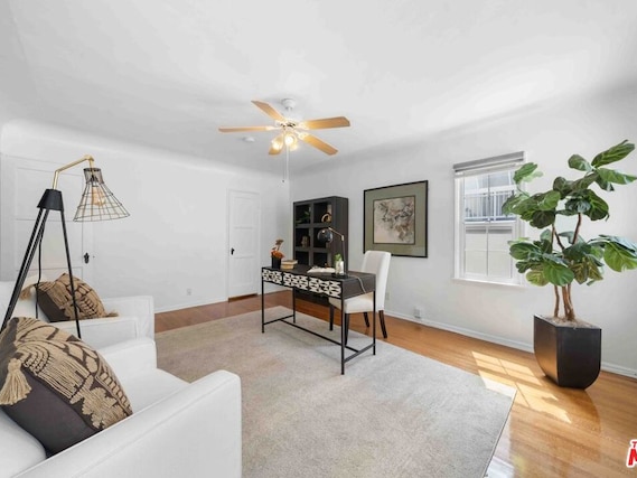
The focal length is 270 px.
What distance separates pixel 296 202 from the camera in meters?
5.25

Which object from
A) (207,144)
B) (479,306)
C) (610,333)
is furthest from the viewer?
(207,144)

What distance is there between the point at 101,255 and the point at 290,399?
11.1ft

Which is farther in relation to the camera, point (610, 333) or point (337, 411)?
point (610, 333)

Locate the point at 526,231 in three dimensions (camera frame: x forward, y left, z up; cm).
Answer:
(277, -216, 8)

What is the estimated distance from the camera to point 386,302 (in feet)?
13.1

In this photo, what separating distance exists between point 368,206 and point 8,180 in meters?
4.46

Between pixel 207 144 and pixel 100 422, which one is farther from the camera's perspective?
pixel 207 144

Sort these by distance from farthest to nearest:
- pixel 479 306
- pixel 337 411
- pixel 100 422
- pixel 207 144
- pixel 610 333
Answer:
pixel 207 144
pixel 479 306
pixel 610 333
pixel 337 411
pixel 100 422

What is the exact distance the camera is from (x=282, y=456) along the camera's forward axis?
148 centimetres

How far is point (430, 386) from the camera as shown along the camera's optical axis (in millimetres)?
2115

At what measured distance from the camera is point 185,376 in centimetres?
229

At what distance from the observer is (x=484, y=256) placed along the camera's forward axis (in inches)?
123

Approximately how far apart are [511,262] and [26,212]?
18.4ft

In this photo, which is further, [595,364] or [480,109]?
[480,109]

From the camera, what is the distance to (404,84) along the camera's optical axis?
7.19 feet

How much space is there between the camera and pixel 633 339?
2240 mm

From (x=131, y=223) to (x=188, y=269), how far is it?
107 cm

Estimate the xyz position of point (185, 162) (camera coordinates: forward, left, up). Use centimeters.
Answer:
(438, 214, 122)

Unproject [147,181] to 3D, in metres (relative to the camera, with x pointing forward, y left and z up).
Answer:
(4.06, 2.54, 0.85)

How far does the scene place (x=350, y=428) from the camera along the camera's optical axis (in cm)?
168

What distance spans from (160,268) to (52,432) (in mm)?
3839

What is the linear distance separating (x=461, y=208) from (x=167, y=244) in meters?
4.26
